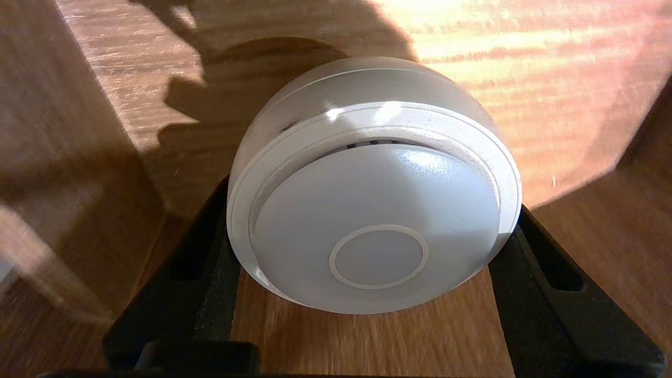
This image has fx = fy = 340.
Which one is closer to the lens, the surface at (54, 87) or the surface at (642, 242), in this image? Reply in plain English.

In the depth comparison of the surface at (54, 87) and the surface at (642, 242), the closer one is the surface at (54, 87).

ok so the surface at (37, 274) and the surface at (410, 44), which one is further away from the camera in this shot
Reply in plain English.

Out of the surface at (37, 274) and the surface at (410, 44), the one further from the camera is the surface at (410, 44).

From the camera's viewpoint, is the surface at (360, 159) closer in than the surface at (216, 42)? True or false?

True

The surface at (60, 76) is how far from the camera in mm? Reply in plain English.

The camera is separated from the surface at (60, 76) by 113 millimetres.

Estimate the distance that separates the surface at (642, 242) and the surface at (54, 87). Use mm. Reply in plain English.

The surface at (642, 242) and the surface at (54, 87) are 246 millimetres apart.

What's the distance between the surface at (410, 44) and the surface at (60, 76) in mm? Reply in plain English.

The distance of the surface at (410, 44) from the surface at (60, 76) is about 125 millimetres.

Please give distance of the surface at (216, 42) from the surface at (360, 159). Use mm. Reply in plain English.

The real-world distance between the surface at (216, 42) and the surface at (360, 159) is approximately 85 millimetres.

